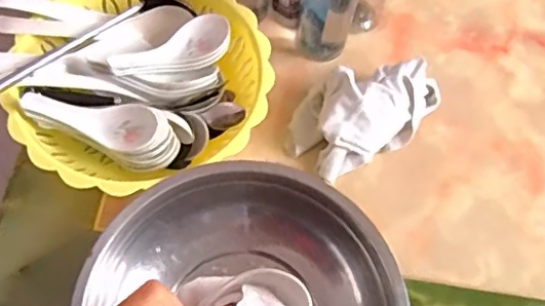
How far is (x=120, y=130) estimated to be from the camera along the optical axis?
559 millimetres

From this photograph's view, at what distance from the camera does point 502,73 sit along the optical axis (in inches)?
26.38

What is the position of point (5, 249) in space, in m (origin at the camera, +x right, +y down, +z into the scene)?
(-0.253, 0.091, 0.572)

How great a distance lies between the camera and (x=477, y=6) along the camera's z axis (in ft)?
2.319

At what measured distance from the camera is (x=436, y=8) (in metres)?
0.702

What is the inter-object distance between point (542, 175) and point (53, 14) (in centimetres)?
51.6

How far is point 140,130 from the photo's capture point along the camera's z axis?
55.2cm

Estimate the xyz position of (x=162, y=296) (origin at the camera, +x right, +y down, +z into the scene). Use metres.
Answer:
(-0.060, 0.078, 0.330)

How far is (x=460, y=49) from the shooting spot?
68.4 centimetres

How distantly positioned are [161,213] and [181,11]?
212mm

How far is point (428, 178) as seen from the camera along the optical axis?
0.612 metres

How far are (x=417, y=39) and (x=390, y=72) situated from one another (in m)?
0.109

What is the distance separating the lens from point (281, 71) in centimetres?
66.9

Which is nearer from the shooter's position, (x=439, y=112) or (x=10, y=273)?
(x=10, y=273)

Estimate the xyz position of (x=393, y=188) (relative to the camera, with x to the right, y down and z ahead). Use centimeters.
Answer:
(12.1, 3.5, 60.5)

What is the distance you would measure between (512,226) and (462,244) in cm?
5.5

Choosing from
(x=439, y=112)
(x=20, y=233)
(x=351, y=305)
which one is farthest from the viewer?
(x=439, y=112)

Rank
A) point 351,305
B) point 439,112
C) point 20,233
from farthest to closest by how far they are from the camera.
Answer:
point 439,112 > point 20,233 > point 351,305

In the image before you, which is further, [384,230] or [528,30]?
[528,30]

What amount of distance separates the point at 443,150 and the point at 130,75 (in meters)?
0.325

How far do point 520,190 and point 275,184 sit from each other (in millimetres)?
260

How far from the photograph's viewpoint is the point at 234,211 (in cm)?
54.5

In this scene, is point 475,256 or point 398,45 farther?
point 398,45
